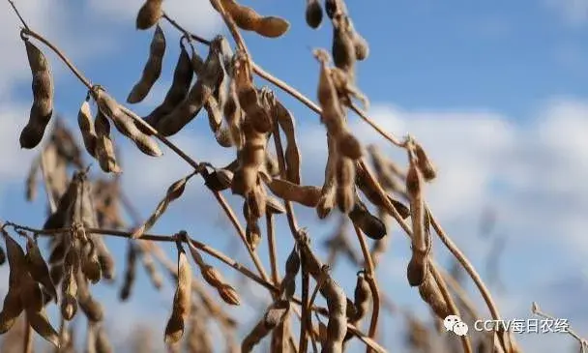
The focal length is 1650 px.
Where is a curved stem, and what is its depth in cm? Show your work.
Pixel: (185, 31)
Edges: (161, 15), (209, 44)
Apparent size = √((209 − 161)² + (44 − 15)²) = 56 px
Real size ≈ 2.4 cm
Depth = focal length × real size / apparent size = 1650 × 2.4 / 56 = 70.7 cm
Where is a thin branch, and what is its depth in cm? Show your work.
Pixel: (272, 248)
Edges: (269, 212), (276, 284)
Apparent size = √((276 − 269)² + (284 − 212)²) = 72 px
Real size ≈ 3.2 cm
Depth = focal length × real size / apparent size = 1650 × 3.2 / 72 = 73.3 cm
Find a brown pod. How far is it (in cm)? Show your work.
Pixel: (38, 98)
Edges: (35, 146), (40, 50)
Apparent size = √((40 − 35)² + (146 − 50)²) = 96 px
Real size ≈ 4.2 cm
Depth = focal length × real size / apparent size = 1650 × 4.2 / 96 = 72.2 cm
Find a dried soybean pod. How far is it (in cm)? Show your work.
Pixel: (417, 224)
Edges: (411, 153), (419, 284)
Apparent size = √((419 − 411)² + (284 − 153)²) = 131 px
Real size ≈ 5.2 cm
Depth = focal length × real size / apparent size = 1650 × 5.2 / 131 = 65.5 cm
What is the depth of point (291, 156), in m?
0.70
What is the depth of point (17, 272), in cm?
71.9
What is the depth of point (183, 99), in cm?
70.4
